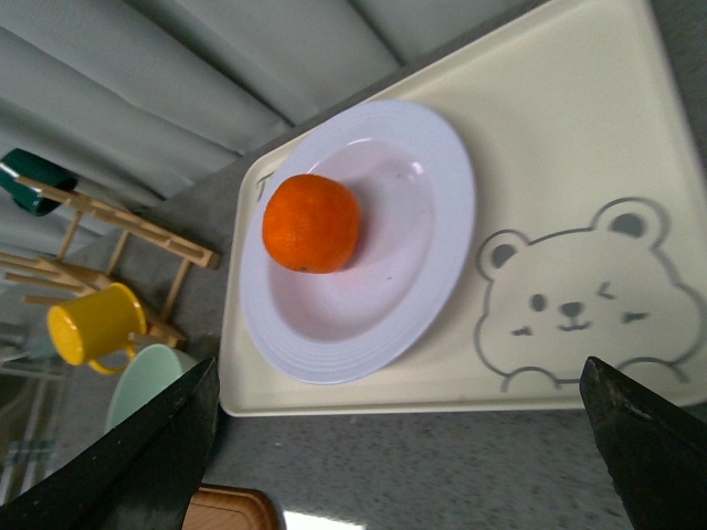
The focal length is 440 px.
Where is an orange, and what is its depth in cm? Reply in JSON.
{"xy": [313, 214], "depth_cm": 31.0}
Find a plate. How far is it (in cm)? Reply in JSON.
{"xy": [333, 328], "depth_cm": 34.0}
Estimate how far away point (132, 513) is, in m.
0.067
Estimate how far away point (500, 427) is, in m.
0.253
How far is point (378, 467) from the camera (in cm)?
29.6
